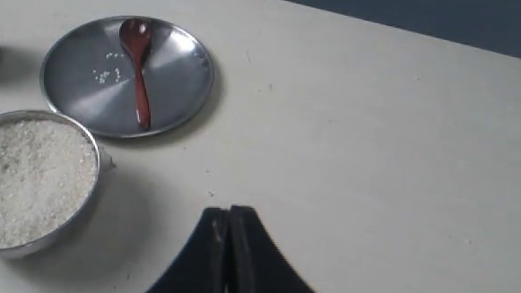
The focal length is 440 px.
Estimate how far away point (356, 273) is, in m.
0.419
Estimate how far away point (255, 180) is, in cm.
47.0
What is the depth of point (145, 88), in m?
0.529
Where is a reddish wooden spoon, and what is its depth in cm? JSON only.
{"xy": [133, 33], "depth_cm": 57.1}
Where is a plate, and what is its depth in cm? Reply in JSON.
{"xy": [87, 71], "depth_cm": 53.7}
